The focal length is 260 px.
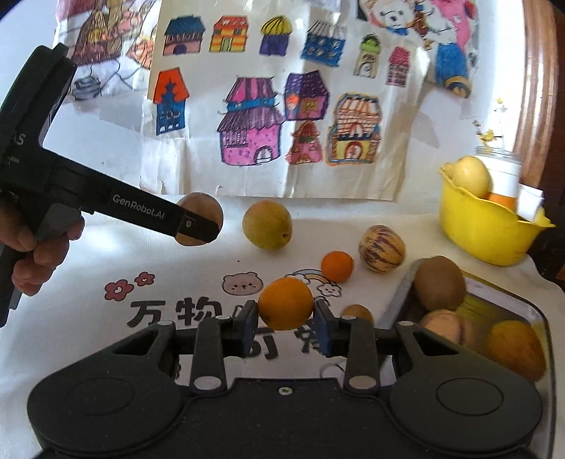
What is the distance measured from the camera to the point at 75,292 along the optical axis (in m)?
0.199

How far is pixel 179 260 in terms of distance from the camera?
26.6 centimetres

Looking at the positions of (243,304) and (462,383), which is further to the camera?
(243,304)

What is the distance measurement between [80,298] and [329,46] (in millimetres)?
392

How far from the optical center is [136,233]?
0.969 feet

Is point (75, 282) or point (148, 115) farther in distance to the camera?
point (148, 115)

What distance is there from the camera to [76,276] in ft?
0.711

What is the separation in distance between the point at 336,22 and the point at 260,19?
0.310 ft

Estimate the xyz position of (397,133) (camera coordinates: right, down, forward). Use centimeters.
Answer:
(16.5, -16.2, 33.9)

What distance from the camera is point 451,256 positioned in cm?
31.8

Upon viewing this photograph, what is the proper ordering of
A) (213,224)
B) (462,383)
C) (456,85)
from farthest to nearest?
(456,85) → (213,224) → (462,383)

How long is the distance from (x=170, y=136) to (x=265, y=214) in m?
0.152

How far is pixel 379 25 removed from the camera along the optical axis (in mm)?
246

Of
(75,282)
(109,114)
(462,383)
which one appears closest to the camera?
(462,383)

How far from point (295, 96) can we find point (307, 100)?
0.017 m

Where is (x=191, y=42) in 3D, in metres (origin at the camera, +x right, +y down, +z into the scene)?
(-0.103, -0.221, 0.213)

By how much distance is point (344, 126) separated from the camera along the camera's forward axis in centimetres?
31.7

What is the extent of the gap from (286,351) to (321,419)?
0.150 metres

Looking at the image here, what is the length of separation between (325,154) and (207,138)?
15.1 cm

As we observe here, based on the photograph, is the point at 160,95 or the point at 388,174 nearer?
the point at 160,95

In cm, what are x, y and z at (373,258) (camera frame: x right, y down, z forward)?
(9.0, 1.5, 26.1)

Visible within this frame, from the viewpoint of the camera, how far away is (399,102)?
312mm

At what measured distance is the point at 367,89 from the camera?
295mm
